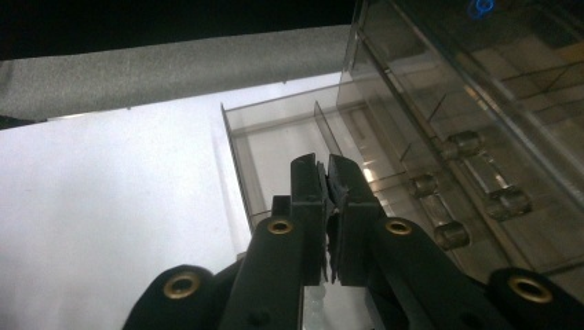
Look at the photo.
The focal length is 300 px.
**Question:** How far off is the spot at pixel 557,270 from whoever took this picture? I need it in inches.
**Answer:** 3.6 inches

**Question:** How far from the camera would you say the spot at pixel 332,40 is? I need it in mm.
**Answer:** 1183 millimetres

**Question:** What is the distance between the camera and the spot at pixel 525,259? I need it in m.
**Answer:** 0.102 metres

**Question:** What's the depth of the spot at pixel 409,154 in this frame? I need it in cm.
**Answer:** 15.3 centimetres

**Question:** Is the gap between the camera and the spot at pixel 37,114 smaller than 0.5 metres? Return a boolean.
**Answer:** false

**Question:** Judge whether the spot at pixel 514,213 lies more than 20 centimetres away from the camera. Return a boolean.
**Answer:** false

